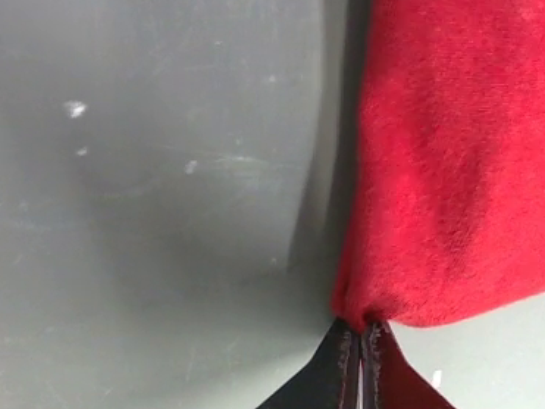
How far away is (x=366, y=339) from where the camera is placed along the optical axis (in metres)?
0.119

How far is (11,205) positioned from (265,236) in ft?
0.155

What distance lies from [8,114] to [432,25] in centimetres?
7.4

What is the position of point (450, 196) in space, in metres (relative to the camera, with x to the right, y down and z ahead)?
(0.042, -0.002, 0.132)

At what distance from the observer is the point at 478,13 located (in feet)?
0.364

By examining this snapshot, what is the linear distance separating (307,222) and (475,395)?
0.124 m

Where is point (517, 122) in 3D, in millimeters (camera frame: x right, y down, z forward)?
(56, -19, 127)

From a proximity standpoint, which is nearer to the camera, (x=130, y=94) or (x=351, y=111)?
(x=130, y=94)

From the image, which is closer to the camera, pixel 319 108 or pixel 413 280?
pixel 319 108

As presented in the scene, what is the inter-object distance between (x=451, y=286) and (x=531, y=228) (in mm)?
29

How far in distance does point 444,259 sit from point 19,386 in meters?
0.097

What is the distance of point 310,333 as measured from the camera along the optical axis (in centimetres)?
14.3

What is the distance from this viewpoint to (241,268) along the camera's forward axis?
12.3 centimetres

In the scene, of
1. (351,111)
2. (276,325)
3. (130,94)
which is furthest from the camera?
(276,325)

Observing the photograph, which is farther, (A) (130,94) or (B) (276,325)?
(B) (276,325)

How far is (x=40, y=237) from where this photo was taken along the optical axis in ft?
0.332

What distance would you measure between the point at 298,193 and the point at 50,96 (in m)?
0.050

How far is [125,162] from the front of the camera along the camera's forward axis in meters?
0.101

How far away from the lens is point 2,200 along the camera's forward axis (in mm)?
96

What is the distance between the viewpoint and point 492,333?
18.6cm

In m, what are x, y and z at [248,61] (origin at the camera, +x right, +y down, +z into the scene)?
(-0.004, -0.024, 0.102)

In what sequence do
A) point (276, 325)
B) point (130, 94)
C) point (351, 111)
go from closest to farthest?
point (130, 94) < point (351, 111) < point (276, 325)

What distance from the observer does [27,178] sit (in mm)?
96
